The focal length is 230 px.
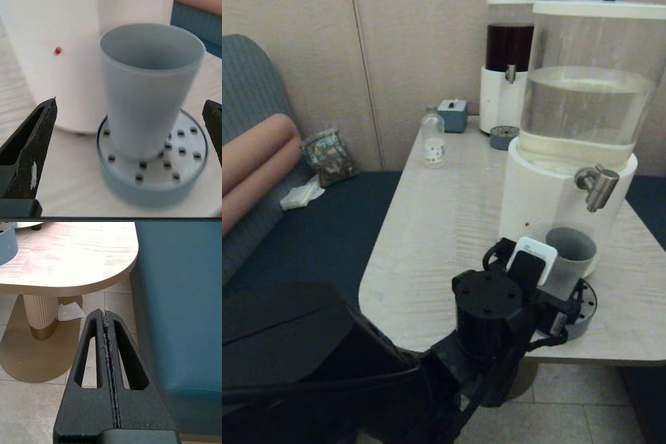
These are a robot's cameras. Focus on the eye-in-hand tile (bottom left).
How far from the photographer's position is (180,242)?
1056 millimetres

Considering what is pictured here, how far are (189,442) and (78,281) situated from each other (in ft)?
2.71

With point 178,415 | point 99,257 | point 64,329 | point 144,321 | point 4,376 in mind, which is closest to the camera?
point 99,257

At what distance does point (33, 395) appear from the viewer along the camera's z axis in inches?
38.13

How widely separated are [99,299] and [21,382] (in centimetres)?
68.5

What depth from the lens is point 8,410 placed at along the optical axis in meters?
0.91

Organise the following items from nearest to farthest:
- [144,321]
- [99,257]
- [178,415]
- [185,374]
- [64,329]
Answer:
[99,257] → [185,374] → [178,415] → [144,321] → [64,329]

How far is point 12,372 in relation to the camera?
102.8 cm

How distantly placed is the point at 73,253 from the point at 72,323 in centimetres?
88.0

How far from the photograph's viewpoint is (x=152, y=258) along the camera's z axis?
3.138 ft

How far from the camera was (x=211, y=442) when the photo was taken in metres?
0.91

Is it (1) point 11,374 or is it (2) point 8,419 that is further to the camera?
(1) point 11,374

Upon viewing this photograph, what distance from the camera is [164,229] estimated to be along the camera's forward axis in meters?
1.12

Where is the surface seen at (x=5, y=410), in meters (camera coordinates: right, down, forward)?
(-0.438, 0.319, 0.913)

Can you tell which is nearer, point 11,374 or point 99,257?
point 99,257

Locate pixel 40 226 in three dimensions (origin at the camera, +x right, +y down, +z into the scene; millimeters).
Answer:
(-140, -211, 438)

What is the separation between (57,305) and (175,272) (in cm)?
56.2

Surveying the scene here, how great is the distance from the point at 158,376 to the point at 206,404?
0.14 meters

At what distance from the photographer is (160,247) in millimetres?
1014

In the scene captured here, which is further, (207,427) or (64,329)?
(64,329)

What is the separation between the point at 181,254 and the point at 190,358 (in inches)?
20.52

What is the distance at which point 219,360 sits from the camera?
0.65 metres

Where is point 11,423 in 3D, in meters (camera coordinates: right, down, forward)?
(-0.400, 0.360, 0.885)
